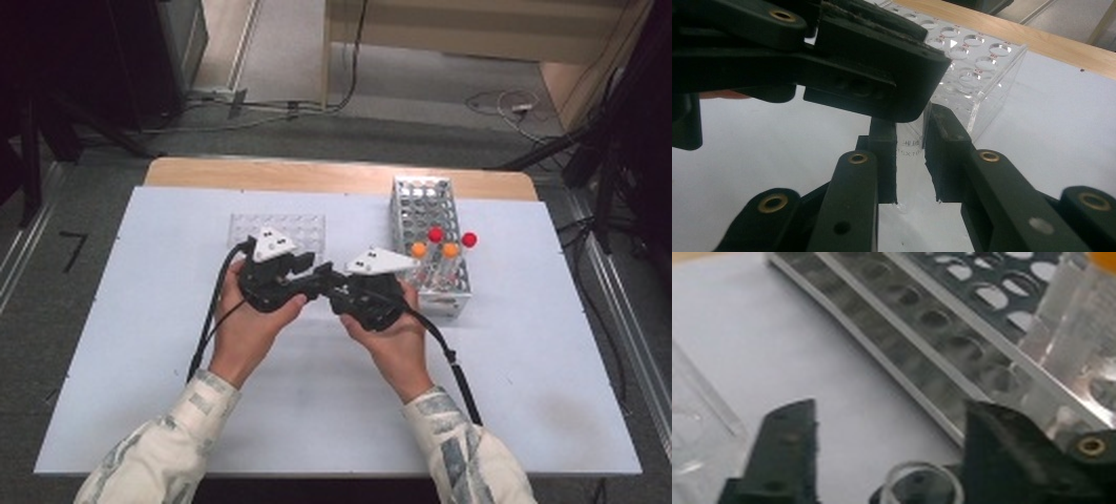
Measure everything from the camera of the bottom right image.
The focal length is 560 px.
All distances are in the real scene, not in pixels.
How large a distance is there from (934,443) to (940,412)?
0.055 feet

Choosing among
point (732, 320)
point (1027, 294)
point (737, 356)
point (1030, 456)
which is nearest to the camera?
point (1030, 456)

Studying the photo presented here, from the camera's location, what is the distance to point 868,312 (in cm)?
31.9

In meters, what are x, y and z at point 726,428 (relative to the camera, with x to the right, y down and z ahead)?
(-0.053, 0.016, 0.172)

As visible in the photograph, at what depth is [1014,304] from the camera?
0.262 m

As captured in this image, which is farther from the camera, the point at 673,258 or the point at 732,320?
the point at 673,258

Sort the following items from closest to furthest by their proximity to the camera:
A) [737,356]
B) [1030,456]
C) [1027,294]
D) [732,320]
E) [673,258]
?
[1030,456], [1027,294], [737,356], [732,320], [673,258]

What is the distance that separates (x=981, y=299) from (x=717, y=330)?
14.9cm

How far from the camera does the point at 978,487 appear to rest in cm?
9.8

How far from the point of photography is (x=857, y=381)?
0.310m

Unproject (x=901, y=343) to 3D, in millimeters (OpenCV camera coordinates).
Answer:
(3, -18, 304)

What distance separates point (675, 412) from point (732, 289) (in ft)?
0.616

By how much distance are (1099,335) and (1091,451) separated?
11.4 cm

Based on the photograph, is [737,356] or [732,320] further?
[732,320]

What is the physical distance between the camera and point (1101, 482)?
120mm

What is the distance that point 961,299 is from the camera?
25.5 cm

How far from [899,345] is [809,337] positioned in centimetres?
5.7

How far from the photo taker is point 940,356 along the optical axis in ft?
0.898

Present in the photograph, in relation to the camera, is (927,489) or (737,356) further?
(737,356)

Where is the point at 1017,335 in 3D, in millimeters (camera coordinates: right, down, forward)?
(51, -17, 245)

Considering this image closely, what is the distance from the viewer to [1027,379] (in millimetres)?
246

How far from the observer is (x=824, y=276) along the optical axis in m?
0.337

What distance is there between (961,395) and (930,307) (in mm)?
47
